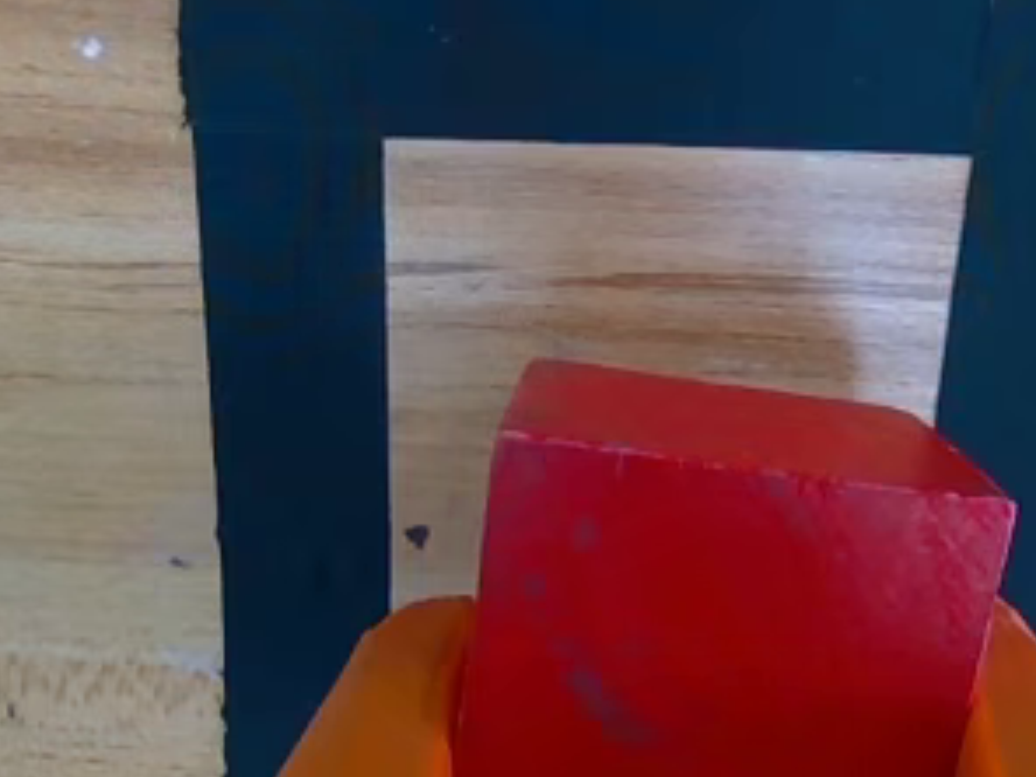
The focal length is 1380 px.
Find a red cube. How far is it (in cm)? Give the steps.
Position in the image: (736, 586)
Endpoints: (478, 625), (970, 690)
Size in the image = sqrt((970 - 478)^2 + (690 - 625)^2) = 496 px
Real size: about 3.8 cm
Distance from the camera = focal length * real size / size in the image = 1380 * 3.8 / 496 = 10.6 cm
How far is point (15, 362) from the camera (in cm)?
15.2
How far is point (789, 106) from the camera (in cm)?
14.4
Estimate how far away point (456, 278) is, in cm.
15.0
